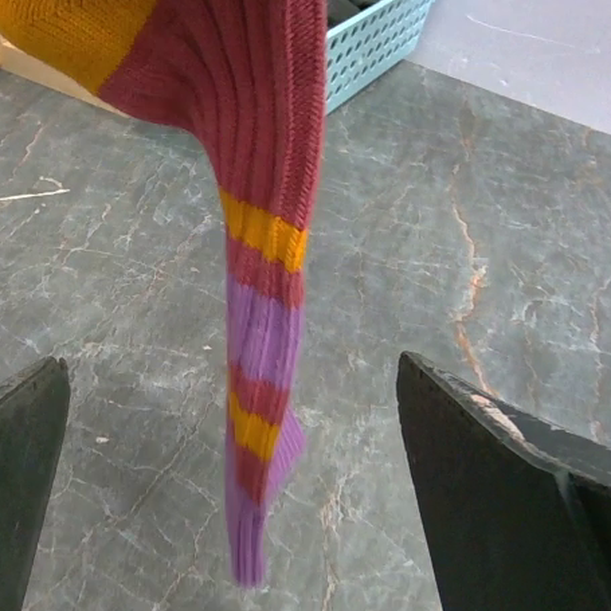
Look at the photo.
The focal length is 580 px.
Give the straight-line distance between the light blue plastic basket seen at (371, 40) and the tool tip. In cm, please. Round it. About 39 cm.
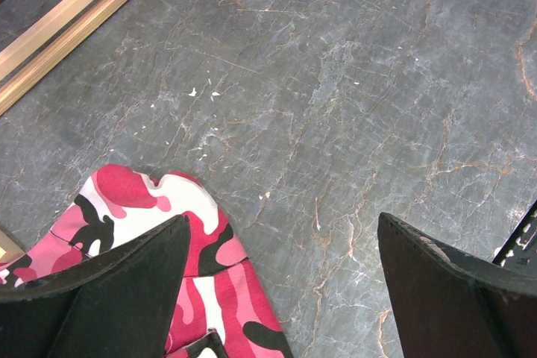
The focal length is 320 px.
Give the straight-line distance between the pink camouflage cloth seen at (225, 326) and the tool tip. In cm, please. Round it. About 17 cm.
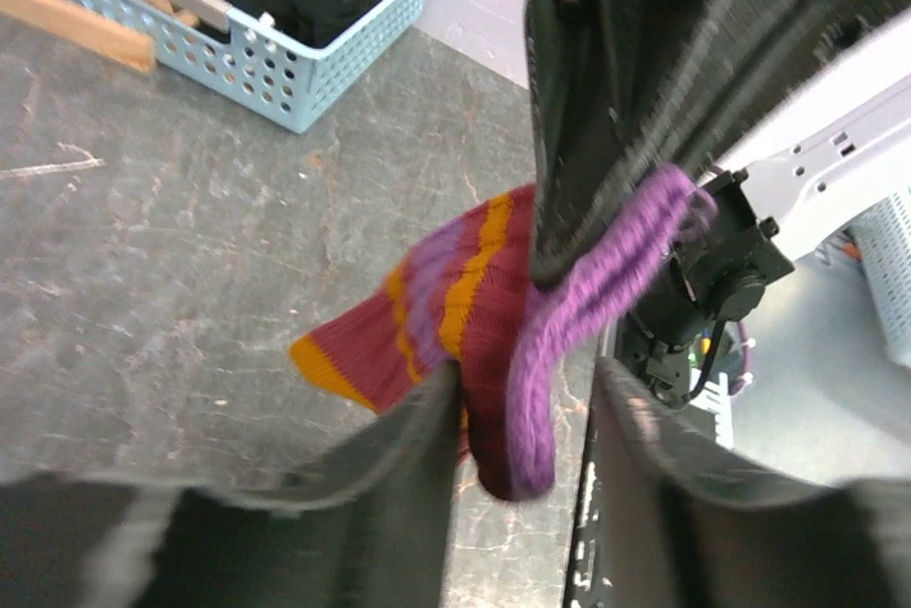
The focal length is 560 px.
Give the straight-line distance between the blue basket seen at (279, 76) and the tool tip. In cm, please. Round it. About 36 cm.
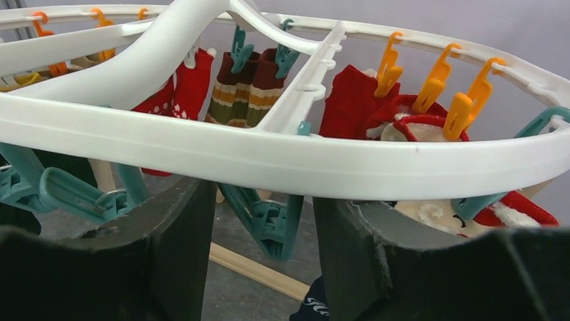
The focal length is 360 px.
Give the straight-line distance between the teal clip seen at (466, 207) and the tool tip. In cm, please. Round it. About 12 cm.
